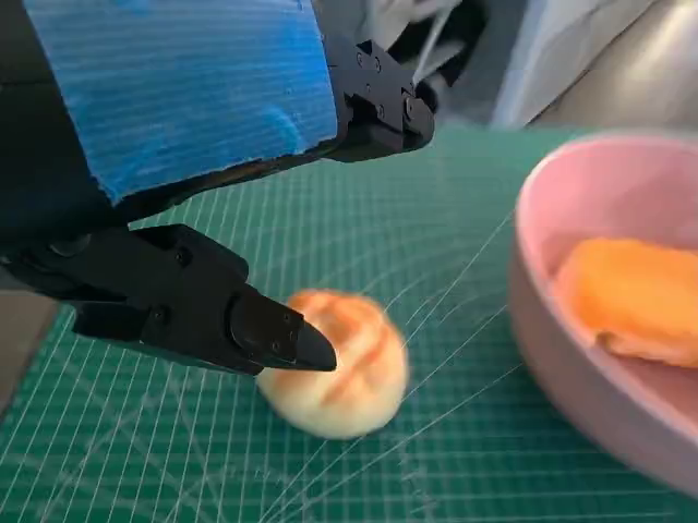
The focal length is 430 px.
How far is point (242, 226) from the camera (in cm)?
31.2
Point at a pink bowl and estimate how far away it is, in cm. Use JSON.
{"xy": [606, 185], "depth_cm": 24.4}
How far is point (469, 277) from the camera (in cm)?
29.0
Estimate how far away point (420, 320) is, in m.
0.27
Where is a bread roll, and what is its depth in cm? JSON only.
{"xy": [343, 403], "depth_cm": 18.6}
